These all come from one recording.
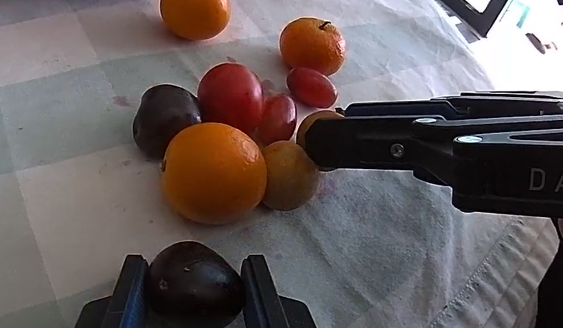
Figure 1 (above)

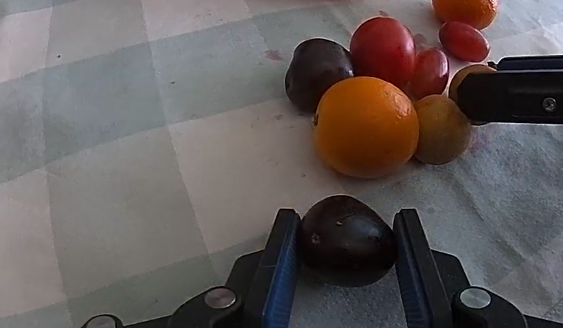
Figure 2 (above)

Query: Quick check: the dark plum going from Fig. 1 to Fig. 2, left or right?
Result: right
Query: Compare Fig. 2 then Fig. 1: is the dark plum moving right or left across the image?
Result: left
